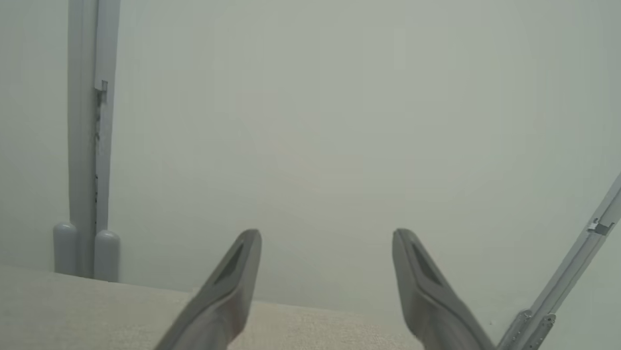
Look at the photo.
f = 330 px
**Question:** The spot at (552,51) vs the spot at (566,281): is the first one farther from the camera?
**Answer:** no

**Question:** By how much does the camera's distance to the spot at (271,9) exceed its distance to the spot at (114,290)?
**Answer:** The depth gap between the spot at (114,290) and the farther spot at (271,9) is 195mm.

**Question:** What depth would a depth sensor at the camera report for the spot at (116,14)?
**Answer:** The distance between the lens and the spot at (116,14) is 495mm.

